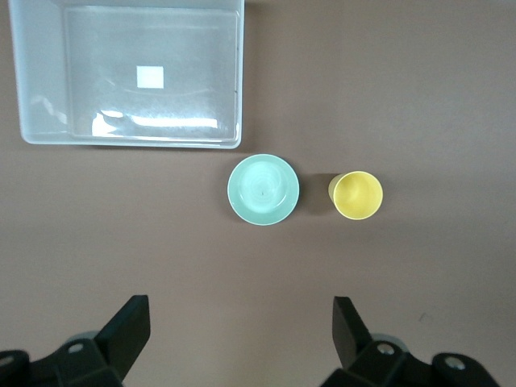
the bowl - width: 4.9 in
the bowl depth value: 22.1 in
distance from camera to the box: 21.0 in
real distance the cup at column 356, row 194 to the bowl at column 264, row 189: 6.5 in
